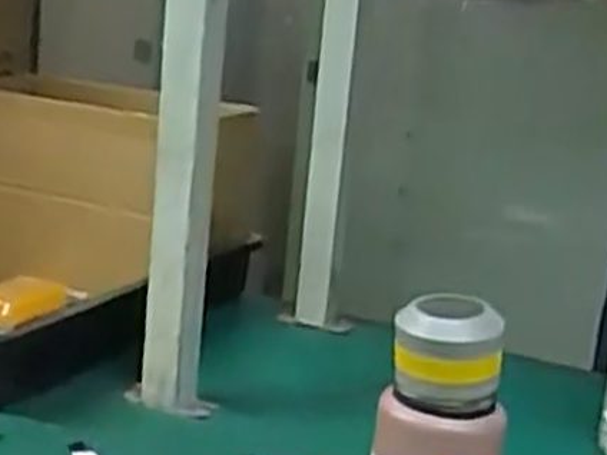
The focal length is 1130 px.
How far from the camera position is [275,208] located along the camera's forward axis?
1385 millimetres

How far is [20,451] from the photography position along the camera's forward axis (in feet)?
3.074

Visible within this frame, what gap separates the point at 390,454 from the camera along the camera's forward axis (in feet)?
2.514

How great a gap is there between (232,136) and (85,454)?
1.772ft

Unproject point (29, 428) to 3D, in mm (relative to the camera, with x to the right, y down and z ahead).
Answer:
(-241, 177, 975)

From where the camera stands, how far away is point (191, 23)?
0.979 meters

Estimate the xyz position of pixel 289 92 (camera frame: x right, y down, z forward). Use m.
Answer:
(-0.016, -0.154, 1.307)

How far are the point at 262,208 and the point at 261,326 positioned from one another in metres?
0.158

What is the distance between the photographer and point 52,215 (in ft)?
4.167

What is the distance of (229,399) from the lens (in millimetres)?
1101

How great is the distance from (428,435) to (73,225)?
629mm

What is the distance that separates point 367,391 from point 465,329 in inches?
14.58

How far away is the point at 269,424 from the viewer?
1.042 m

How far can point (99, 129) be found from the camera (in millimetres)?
1246

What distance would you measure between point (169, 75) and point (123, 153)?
8.57 inches

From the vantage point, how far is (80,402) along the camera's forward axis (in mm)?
1044

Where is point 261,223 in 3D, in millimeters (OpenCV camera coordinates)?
(-52, -4, 1392)
